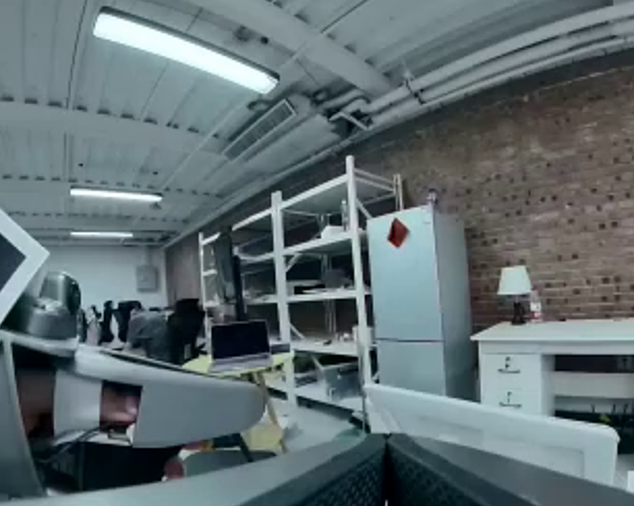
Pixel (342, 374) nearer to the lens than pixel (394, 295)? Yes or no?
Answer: no
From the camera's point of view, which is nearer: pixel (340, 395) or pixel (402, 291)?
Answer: pixel (402, 291)
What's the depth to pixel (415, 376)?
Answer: about 181 cm
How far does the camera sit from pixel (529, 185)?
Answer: about 183 cm
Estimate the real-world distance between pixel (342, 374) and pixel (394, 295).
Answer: about 79 cm
